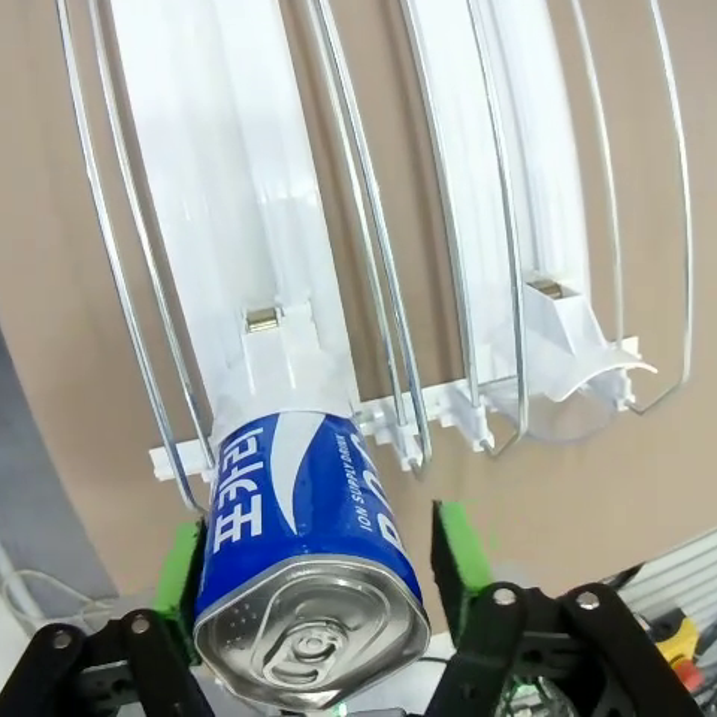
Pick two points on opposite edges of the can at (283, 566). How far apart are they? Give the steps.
Real size ≈ 4.7 cm
Edge pixels: (195, 600), (394, 524)
Size in the image = √((394 - 195)² + (600 - 524)²) = 213 px
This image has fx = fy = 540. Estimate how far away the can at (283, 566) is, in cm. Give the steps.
Depth = focal length × real size / size in the image = 540 × 4.7 / 213 = 11.9 cm
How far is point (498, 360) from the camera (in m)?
0.233
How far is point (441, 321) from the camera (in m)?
0.229
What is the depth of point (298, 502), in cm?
11.5
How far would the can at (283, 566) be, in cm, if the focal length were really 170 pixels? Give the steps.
Depth = focal length × real size / size in the image = 170 × 4.7 / 213 = 3.8 cm
